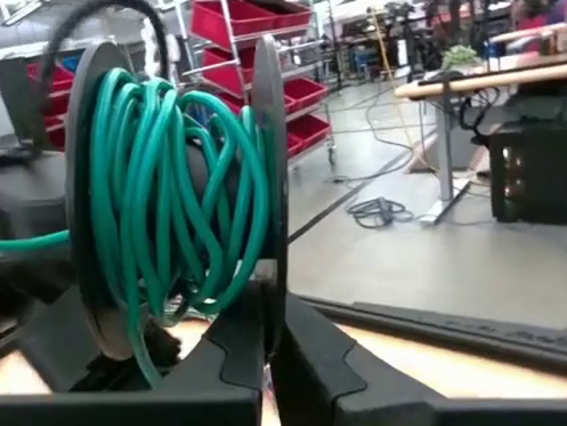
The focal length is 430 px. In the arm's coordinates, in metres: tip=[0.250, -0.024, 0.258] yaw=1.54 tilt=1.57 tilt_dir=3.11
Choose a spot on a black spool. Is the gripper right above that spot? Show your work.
Black spool: at (272, 147)
Spot straight below the gripper: (267, 302)
Offset right in the image ≈ 0.010 m
Offset up in the image ≈ -0.010 m (measured parallel to the ground, though from here the point appears above the landing spot)
Image right, in the arm's axes = (cos(yaw), sin(yaw)) = (cos(1.54), sin(1.54)) = (0.031, 1.000)
Image up, in the arm's axes = (-sin(yaw), cos(yaw)) = (-1.000, 0.031)
Move = offset right × image right + offset up × image up = 0.010 × (0.031, 1.000) + (-0.010) × (-1.000, 0.031) = (0.010, 0.010) m
Goal = tip + move = (0.250, -0.024) + (0.010, 0.010) = (0.260, -0.014) m
Distance to move = √(0.010² + 0.010²) = 0.014 m
Lined up (within 0.02 m)? 0.014 < 0.02, so yes
